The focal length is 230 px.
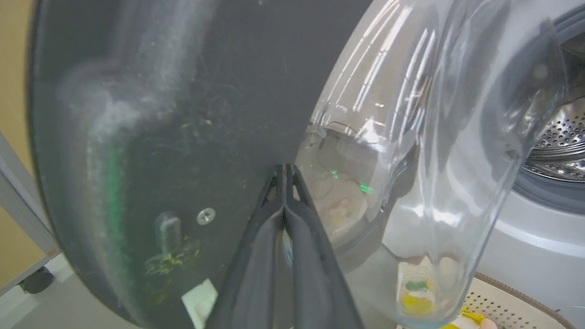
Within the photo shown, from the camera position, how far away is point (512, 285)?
476 millimetres

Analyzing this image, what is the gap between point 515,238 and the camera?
429 mm

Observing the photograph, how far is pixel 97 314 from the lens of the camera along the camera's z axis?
520 millimetres

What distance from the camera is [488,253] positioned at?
47.4 centimetres

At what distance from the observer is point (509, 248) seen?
17.48 inches

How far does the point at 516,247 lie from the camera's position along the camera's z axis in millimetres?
436

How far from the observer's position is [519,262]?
446mm

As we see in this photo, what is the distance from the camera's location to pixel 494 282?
0.439 metres

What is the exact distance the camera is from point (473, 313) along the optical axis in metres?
0.471
